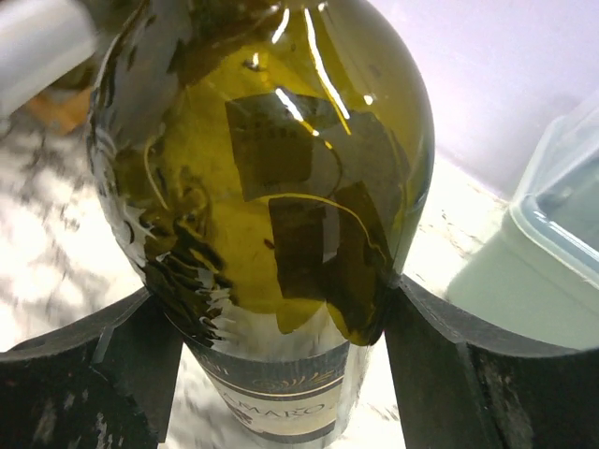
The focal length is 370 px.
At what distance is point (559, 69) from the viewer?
0.366m

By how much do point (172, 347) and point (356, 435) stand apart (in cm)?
16.2

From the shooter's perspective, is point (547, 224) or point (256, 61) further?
point (547, 224)

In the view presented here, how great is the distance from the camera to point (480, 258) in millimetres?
273

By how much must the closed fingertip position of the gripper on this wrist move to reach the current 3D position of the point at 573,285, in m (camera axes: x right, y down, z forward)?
(0.174, 0.017, 0.075)

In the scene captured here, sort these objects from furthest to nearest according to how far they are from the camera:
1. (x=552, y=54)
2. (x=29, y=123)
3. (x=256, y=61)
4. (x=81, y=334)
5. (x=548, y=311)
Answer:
(x=552, y=54)
(x=29, y=123)
(x=548, y=311)
(x=81, y=334)
(x=256, y=61)

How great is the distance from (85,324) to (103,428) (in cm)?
2.6

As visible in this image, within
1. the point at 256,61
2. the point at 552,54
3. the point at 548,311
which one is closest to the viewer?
the point at 256,61

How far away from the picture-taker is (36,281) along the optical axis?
22.9cm

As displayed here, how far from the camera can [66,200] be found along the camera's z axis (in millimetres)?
272

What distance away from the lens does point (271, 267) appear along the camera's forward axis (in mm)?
61

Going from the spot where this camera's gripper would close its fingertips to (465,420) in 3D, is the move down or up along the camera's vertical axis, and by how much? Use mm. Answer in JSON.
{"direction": "down", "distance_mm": 17}

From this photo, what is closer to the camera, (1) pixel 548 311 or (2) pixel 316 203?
(2) pixel 316 203

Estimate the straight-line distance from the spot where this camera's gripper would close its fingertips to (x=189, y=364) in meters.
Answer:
0.119

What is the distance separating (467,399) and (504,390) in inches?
0.56

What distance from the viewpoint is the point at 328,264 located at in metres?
0.062

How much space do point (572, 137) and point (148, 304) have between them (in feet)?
1.074

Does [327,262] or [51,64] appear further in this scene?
[51,64]

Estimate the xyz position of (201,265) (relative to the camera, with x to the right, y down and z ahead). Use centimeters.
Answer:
(-1.7, 0.6, 6.3)

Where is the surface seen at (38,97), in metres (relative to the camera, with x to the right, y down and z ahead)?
(-0.210, -0.103, 0.288)

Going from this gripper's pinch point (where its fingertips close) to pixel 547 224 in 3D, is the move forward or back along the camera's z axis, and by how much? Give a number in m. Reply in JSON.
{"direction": "forward", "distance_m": 0.074}

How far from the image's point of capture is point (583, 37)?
0.344 meters

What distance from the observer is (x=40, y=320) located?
0.708ft

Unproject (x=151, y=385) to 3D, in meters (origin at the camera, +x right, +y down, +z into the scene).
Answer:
(-0.042, 0.044, 0.101)

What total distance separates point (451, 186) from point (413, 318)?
376 millimetres

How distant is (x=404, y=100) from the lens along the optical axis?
0.060m

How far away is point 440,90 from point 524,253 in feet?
0.888
